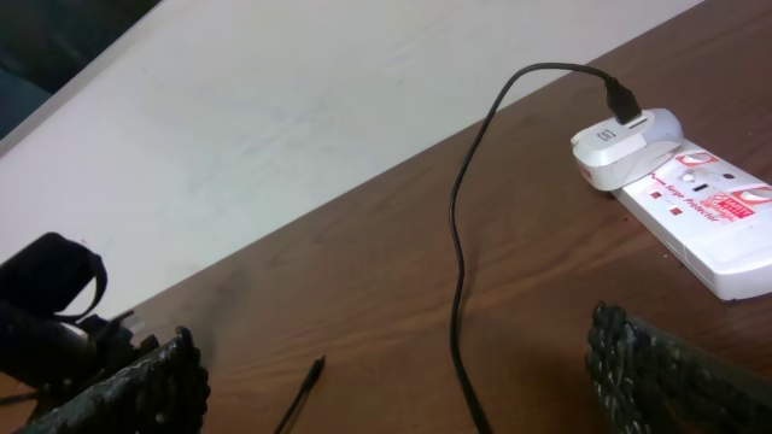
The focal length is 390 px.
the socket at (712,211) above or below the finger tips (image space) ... Above
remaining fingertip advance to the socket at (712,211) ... 5.7 in
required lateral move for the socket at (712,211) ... Right
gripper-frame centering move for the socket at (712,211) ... Right: 7.8 in; down: 0.9 in
